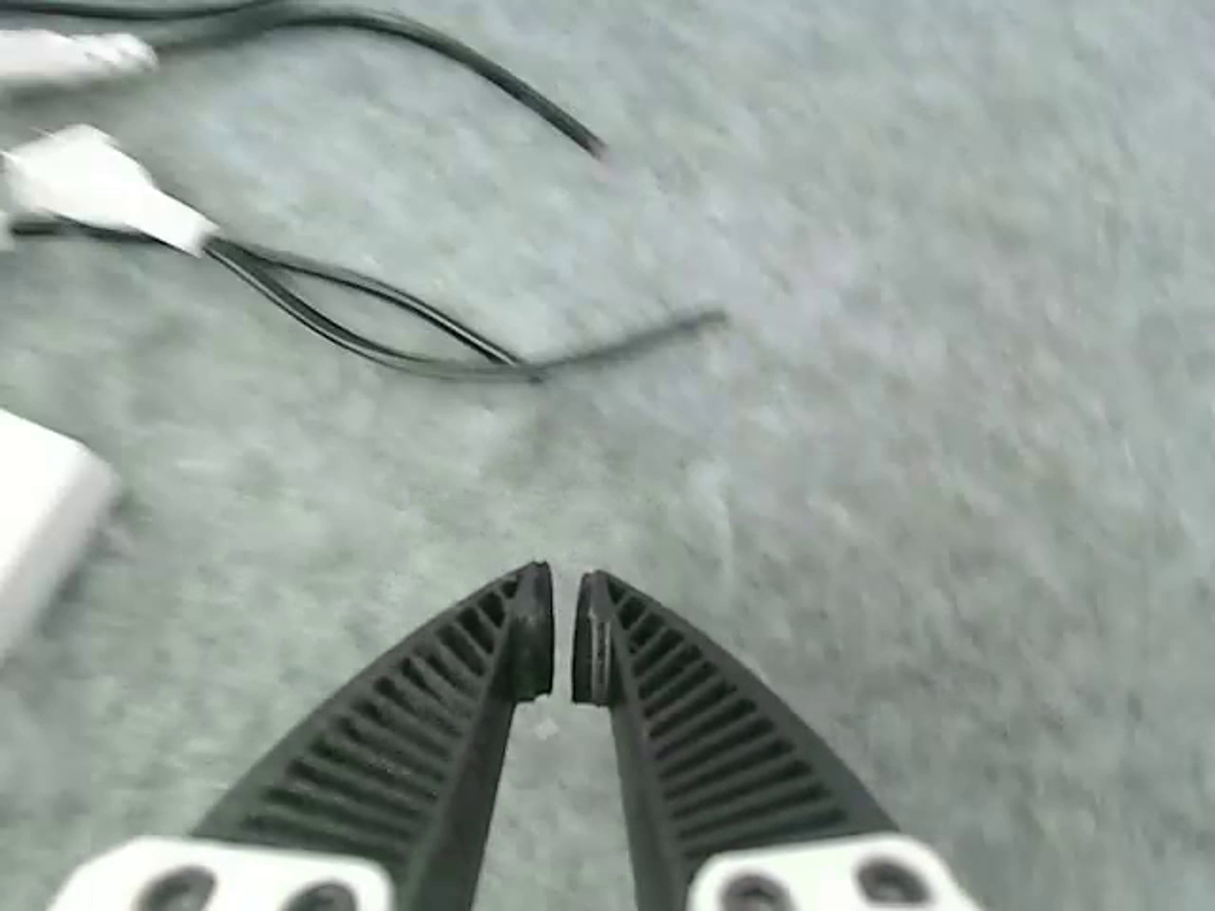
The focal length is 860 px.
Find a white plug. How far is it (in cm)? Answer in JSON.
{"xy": [40, 57], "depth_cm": 20.3}
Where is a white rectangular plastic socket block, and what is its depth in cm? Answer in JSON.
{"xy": [57, 488], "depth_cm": 17.7}
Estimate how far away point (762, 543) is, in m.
0.197
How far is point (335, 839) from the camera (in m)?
0.079
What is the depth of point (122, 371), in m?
0.198
